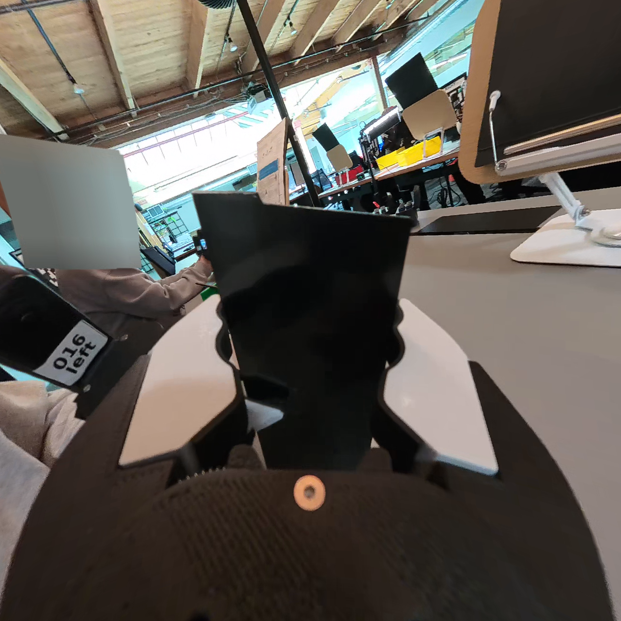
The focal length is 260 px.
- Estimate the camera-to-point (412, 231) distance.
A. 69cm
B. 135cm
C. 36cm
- A
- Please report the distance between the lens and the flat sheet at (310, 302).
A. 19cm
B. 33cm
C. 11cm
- C
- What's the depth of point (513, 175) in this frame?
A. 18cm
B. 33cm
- B
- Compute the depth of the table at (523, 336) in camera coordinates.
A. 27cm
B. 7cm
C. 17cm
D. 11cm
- A
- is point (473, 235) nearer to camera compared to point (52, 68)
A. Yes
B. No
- A
